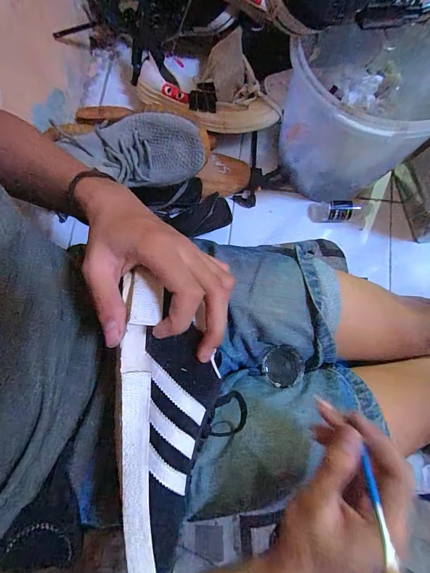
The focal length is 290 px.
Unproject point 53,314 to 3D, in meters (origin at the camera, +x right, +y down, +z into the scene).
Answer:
(-0.126, 0.022, 0.229)

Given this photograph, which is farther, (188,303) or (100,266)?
(100,266)

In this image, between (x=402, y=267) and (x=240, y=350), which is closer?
(x=240, y=350)

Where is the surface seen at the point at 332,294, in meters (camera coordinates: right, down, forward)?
(0.145, 0.010, 0.363)

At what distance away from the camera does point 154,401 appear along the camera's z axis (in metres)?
0.221

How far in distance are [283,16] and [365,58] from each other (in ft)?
0.747

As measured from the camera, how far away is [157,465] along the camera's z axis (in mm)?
209

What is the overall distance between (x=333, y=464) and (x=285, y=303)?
0.182 m

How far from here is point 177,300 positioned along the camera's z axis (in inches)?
7.37

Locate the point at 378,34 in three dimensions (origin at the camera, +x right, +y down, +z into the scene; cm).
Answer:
(23.6, -36.3, 42.2)

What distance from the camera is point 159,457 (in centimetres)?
21.1

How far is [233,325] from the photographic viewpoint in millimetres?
352

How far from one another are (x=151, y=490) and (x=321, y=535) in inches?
4.89

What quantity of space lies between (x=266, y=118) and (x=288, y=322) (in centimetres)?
37.2

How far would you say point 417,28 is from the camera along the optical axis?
41.1 cm

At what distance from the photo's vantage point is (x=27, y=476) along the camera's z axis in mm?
238

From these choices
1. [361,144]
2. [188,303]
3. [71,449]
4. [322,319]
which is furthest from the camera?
[361,144]

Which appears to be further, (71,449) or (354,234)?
(354,234)

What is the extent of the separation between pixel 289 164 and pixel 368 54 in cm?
19.5

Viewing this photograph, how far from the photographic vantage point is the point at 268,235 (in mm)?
568

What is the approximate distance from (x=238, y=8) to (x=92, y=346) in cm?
61.9

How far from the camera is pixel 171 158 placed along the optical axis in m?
0.456

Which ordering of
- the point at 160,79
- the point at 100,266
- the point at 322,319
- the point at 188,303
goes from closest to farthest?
the point at 188,303
the point at 100,266
the point at 322,319
the point at 160,79
